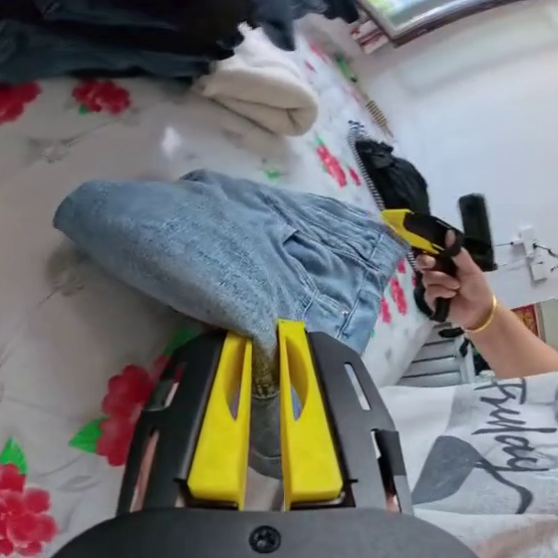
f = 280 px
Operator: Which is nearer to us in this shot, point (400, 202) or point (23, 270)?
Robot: point (23, 270)
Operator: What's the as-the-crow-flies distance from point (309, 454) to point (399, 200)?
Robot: 1243 mm
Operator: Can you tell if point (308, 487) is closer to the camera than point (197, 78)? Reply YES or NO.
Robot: YES
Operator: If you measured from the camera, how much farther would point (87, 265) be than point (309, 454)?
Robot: 195 mm
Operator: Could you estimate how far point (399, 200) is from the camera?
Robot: 1132 mm
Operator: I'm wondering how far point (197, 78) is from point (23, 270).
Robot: 426 mm
